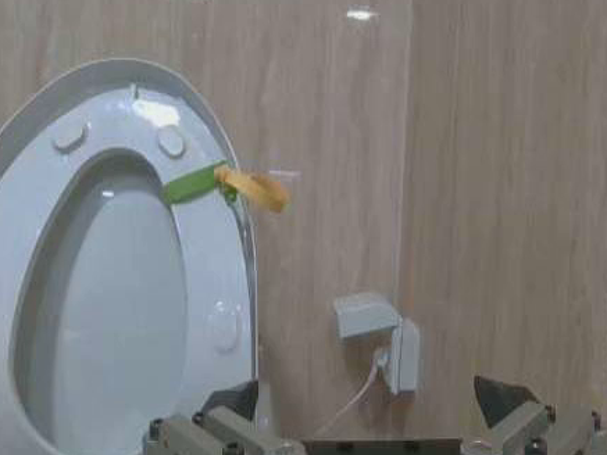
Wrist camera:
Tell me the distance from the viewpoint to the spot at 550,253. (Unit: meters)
0.451 meters
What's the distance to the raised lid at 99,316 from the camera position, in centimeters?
63.8 centimeters
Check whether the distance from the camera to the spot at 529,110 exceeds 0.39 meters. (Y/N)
Y
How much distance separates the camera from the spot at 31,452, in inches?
21.6 inches
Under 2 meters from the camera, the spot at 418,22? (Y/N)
Y
